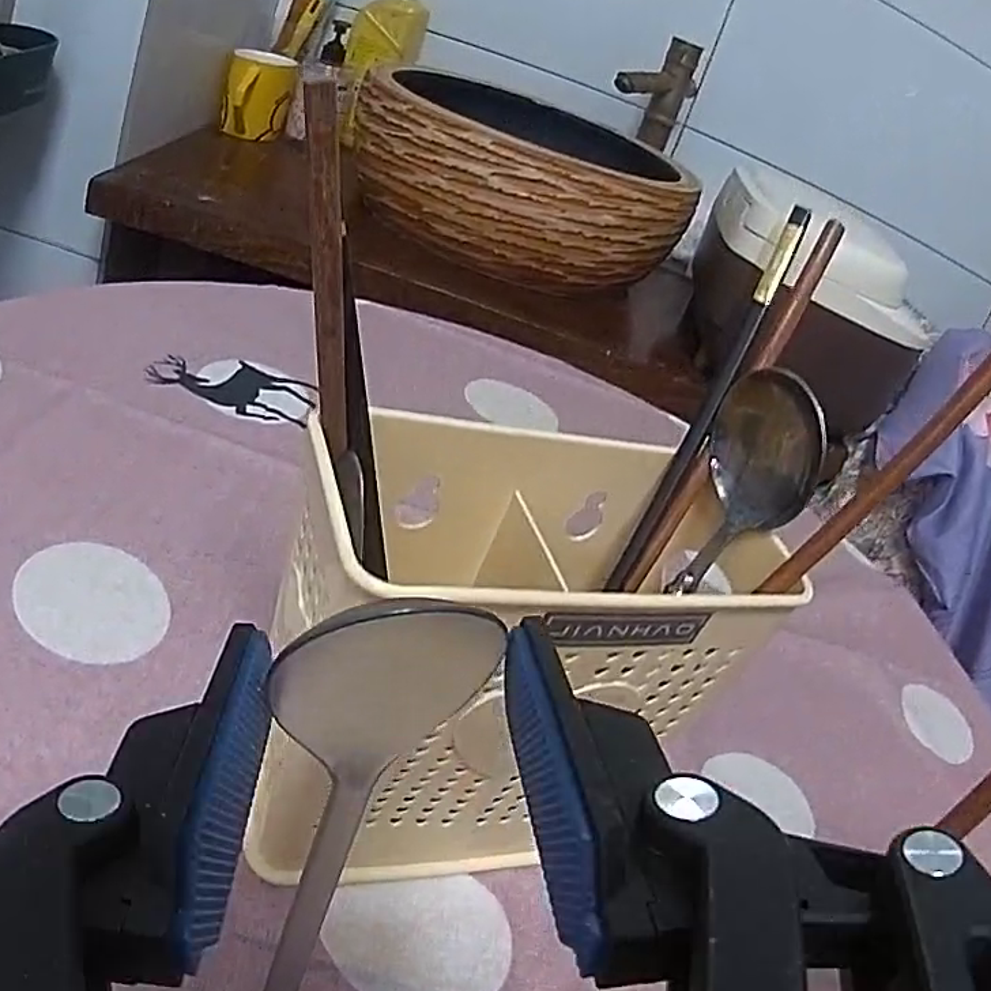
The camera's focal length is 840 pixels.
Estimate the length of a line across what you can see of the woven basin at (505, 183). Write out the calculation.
Real size ~ 33.2 cm
Edges: (360, 128), (671, 249)
Size in the image = sqrt((671 - 360)**2 + (249 - 128)**2) = 334 px
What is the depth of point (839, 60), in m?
0.959
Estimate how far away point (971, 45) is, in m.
0.891
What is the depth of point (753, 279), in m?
0.689
